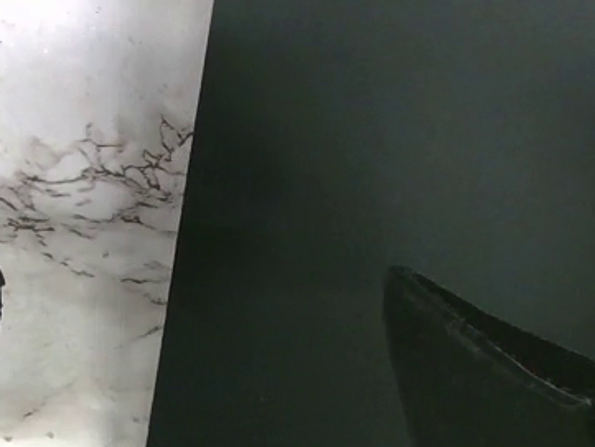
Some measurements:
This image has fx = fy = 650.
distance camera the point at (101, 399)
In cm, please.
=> 23.2 cm from the camera.
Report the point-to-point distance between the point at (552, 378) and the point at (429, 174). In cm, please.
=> Roughly 12.7 cm in a straight line.
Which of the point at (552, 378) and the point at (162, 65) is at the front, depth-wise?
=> Going with the point at (552, 378).
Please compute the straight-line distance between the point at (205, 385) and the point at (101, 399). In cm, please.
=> 4.7 cm or so.
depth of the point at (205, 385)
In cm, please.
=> The camera is 21.3 cm from the point at (205, 385).
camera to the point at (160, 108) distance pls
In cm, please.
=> About 21.1 cm.
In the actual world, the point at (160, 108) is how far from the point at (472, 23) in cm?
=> Close to 10.3 cm.
